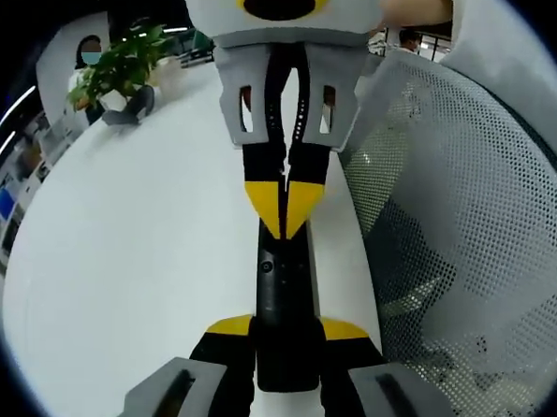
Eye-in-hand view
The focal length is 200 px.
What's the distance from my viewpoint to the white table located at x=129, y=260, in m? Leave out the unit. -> 0.150
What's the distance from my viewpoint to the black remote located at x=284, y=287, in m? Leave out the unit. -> 0.119
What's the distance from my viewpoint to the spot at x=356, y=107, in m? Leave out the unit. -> 0.092
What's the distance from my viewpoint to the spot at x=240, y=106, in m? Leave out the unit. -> 0.098
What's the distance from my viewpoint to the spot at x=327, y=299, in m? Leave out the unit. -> 0.126
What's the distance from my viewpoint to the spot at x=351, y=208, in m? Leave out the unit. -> 0.177
